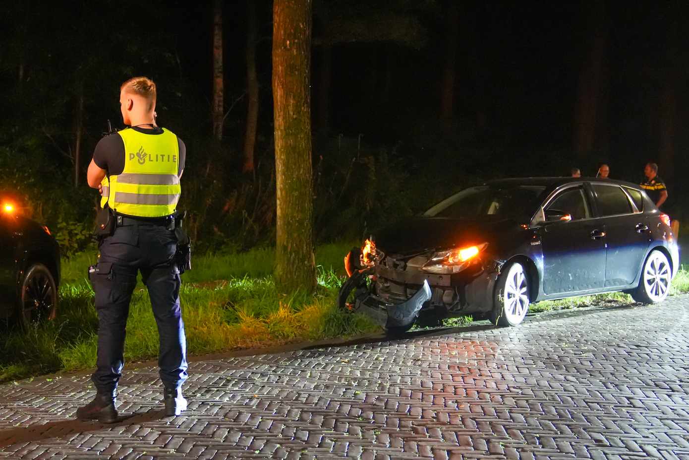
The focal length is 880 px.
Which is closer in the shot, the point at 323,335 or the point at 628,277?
the point at 323,335

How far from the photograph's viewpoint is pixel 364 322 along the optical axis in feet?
28.0

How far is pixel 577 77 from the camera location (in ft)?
141

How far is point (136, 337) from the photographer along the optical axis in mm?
7727

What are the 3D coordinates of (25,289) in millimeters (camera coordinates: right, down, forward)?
(-2862, 529, 7859)

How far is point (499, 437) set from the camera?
16.7 ft

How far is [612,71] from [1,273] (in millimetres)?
35417

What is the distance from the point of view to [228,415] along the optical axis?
18.1 ft

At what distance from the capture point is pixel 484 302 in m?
8.46

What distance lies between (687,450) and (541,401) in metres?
1.21

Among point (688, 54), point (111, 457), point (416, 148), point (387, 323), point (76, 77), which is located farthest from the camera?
point (688, 54)

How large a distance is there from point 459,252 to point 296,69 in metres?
2.69

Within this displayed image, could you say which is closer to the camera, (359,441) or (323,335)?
(359,441)

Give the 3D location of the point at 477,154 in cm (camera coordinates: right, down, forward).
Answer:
(382, -218, 2527)

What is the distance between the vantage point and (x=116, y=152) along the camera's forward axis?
17.2 feet

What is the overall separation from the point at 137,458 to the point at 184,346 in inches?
42.5

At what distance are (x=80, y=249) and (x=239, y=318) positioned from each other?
23.8 ft

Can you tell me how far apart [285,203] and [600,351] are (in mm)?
3692

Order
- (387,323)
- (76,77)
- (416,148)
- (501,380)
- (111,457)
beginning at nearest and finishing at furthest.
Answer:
1. (111,457)
2. (501,380)
3. (387,323)
4. (76,77)
5. (416,148)

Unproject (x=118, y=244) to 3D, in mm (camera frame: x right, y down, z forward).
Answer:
(-1367, 87, 5301)

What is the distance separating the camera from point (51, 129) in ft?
52.3

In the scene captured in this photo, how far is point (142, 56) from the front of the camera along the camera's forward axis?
1625 cm

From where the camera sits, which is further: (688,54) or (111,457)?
(688,54)
